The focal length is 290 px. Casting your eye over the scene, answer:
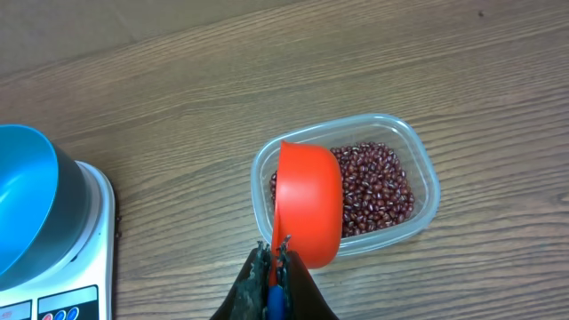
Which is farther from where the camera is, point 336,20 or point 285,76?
point 336,20

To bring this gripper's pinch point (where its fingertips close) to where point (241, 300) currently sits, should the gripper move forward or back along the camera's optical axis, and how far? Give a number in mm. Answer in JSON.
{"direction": "back", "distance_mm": 34}

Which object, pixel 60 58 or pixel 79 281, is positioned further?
pixel 60 58

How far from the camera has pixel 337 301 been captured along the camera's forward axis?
0.28 m

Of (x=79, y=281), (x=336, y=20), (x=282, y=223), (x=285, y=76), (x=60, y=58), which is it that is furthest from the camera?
(x=60, y=58)

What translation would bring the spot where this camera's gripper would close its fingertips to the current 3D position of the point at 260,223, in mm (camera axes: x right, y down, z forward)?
(-19, 21, 153)

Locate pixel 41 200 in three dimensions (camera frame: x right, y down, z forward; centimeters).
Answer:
(-27.7, 4.9, 32.8)

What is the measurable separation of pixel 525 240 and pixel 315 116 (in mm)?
253

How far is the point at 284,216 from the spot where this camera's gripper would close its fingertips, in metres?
0.02

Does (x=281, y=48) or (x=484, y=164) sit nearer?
(x=484, y=164)

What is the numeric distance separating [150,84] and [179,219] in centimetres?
22.2

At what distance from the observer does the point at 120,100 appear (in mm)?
430

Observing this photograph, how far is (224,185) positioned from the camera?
0.35 m

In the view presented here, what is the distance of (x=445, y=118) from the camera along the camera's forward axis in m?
0.34

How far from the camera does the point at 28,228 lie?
322 millimetres

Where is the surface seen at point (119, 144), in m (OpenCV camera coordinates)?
(-0.224, -0.019, 0.396)

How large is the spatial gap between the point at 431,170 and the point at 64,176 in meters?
0.34

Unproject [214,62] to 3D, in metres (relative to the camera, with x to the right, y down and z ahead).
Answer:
(-0.101, -0.143, 0.433)

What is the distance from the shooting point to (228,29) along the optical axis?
45.8cm

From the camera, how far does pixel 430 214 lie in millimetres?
230

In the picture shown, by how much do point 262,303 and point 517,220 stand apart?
0.33 meters

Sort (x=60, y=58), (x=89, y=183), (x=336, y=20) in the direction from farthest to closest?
(x=60, y=58), (x=336, y=20), (x=89, y=183)

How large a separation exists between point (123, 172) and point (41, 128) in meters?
0.18

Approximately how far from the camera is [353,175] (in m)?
0.28

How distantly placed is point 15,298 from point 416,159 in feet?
1.42

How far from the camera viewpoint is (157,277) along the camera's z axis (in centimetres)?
31.4

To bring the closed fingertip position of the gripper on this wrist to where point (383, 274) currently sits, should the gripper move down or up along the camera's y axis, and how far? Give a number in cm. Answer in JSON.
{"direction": "down", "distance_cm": 8.0}
